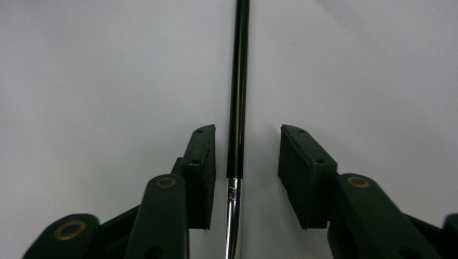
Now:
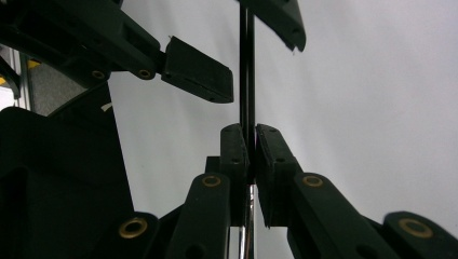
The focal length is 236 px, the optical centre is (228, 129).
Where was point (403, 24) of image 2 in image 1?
[209, 18]
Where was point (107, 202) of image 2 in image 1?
out of view
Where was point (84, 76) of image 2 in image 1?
moved
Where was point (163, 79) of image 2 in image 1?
moved
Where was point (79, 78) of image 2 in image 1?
moved
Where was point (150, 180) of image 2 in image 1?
out of view
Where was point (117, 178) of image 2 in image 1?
out of view
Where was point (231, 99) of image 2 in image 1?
moved
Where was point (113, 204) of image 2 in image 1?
out of view
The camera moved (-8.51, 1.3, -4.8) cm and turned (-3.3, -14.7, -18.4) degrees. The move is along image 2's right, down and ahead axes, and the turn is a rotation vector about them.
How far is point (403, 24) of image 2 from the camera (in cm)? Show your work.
In image 1: (209, 18)
Lens distortion: small
With the camera's turn undone = (209, 18) rotated by (3.3, 14.7, 18.4) degrees = (310, 7)
Shift in x = 310 - 403 = -93 px
Pixels from centre = 310 - 228 = 82 px
Depth = (focal length * move right - pixels from centre * move ahead) / shift = (236 * (-8.51) - 82 * (-4.8)) / (-93) = (-2008.36 - (-393.6)) / (-93) = -1614.76 / (-93) = 17.4 cm
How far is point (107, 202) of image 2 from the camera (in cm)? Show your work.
In image 1: out of view, so can't triangulate
Depth by eye ~ 22.4 cm
